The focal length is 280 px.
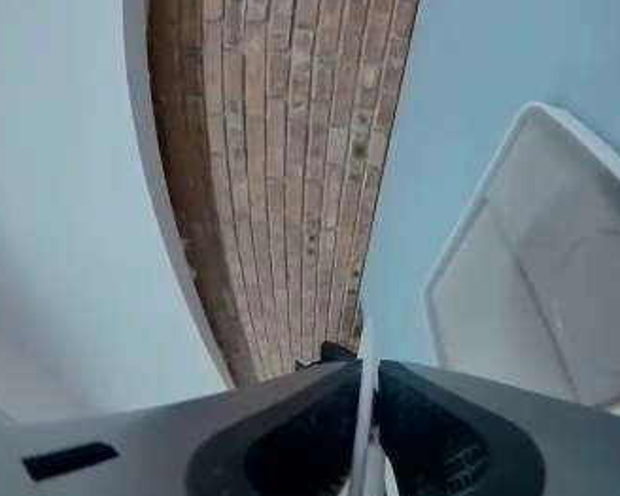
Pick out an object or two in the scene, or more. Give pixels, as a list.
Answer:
- thin white strip (356, 487)

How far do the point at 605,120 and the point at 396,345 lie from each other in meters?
0.62

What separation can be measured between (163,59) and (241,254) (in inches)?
28.20

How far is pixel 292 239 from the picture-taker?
1.08 m

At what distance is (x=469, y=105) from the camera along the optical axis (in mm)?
334

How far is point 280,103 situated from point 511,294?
755 millimetres

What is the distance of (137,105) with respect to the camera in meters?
0.67

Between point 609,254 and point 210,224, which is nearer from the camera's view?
point 609,254

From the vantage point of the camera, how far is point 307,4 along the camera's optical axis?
1.926ft

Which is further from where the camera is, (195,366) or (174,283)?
(195,366)

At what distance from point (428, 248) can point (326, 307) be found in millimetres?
907

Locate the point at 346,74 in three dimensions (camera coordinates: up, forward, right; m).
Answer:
(0.465, 0.691, 0.084)

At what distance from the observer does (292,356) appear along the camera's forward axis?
166.3 cm

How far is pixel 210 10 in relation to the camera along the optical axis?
0.61 m

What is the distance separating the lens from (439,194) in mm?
437

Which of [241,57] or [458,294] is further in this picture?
[241,57]

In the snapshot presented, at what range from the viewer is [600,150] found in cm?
12.3

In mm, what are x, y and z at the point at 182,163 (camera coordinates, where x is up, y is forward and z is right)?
(265, 906, -422)
